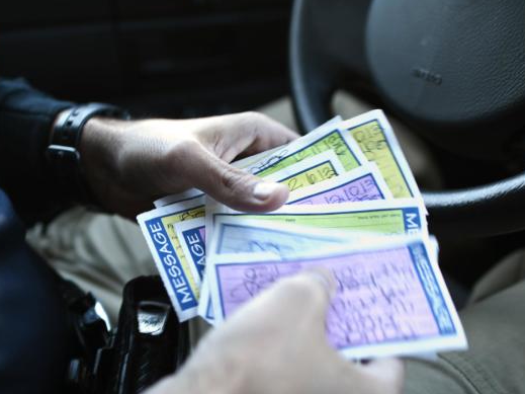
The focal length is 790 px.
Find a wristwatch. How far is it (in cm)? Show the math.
Location: (70, 146)
Edges: (64, 189), (86, 103)
Span in pixels = sqrt((86 - 64)^2 + (189 - 103)^2) = 89 px
Real span ≈ 5.6 cm
Depth = focal length * real span / span in pixels = 790 * 5.6 / 89 = 49.7 cm
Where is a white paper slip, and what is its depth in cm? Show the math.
Location: (361, 299)
Edges: (209, 266), (456, 313)
Span in pixels = sqrt((456 - 209)^2 + (313 - 266)^2) = 251 px
Real span ≈ 12.8 cm
Depth = focal length * real span / span in pixels = 790 * 12.8 / 251 = 40.3 cm
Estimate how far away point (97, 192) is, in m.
0.522
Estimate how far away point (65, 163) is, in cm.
50.3
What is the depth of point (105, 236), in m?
0.567
